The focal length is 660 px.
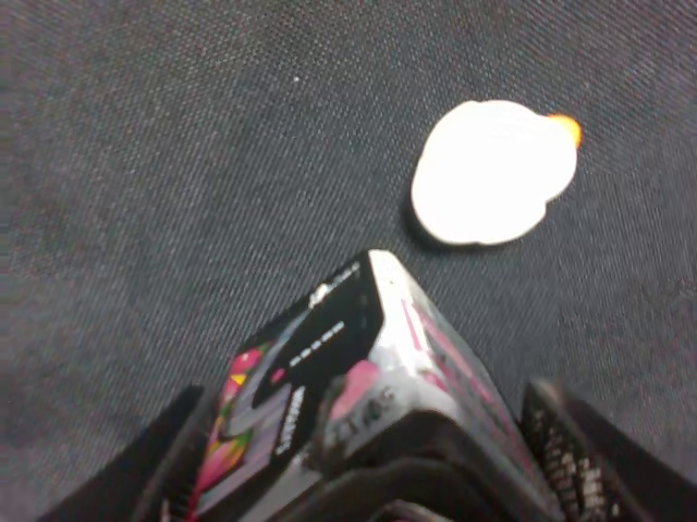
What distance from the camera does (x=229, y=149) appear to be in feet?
0.732

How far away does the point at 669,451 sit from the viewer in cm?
26.2

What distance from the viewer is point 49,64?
213mm

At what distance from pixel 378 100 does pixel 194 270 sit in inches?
3.40

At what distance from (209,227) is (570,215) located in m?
0.127

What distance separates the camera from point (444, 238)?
0.217 metres

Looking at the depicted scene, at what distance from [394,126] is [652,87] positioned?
0.291ft

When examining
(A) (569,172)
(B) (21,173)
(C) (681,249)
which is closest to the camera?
(A) (569,172)

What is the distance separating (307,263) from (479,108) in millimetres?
79

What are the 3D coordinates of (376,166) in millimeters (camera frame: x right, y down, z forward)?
(9, -33, 228)

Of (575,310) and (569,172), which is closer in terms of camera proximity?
(569,172)

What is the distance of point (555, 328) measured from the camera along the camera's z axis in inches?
9.68

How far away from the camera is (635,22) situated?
0.728 ft

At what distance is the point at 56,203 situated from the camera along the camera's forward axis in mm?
224

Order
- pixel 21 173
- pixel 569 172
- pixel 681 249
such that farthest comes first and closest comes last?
1. pixel 681 249
2. pixel 21 173
3. pixel 569 172

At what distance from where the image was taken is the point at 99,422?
0.243 m

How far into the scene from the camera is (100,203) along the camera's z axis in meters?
0.225

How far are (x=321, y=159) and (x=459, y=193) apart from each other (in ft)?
0.160

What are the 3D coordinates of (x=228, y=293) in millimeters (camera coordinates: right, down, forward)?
(-43, 11, 235)

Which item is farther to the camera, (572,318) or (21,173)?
(572,318)

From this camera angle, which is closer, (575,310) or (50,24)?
(50,24)

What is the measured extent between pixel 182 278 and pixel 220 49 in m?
0.078

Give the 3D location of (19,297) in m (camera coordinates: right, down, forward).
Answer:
(-0.114, 0.012, 0.230)
